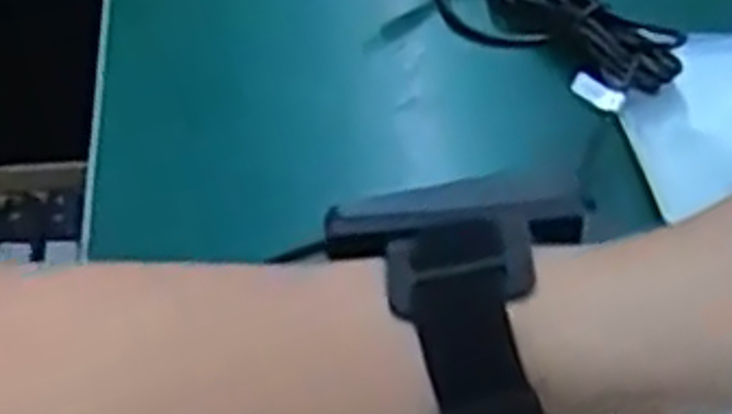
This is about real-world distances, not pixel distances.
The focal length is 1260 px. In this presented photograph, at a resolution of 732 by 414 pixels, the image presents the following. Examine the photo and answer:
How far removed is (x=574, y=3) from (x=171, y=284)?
24.2cm

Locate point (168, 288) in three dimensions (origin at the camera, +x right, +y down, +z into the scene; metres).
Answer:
(-0.047, 0.020, 0.310)

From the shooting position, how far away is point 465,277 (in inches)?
11.62

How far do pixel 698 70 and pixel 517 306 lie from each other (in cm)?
21.0

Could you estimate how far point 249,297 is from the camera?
1.004 ft

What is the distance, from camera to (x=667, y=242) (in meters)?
0.303

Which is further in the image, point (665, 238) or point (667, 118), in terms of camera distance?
point (667, 118)

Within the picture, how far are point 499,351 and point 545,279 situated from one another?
2.0 cm

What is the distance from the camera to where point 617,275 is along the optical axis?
0.970ft

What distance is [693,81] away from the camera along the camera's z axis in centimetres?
46.3

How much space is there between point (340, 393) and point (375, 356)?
0.040 ft

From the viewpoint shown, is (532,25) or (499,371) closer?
(499,371)

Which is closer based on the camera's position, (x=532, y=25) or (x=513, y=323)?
(x=513, y=323)

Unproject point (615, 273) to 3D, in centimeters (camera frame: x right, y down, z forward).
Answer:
(5.9, 1.6, 29.5)

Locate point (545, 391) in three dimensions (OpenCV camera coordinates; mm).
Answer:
(41, 42, 290)

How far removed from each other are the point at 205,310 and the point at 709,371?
4.69 inches

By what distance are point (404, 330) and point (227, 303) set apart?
1.70 inches

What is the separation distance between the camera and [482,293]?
293 mm

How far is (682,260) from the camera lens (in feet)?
0.977

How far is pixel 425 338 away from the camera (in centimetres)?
29.4

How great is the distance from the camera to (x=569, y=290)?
0.960 feet
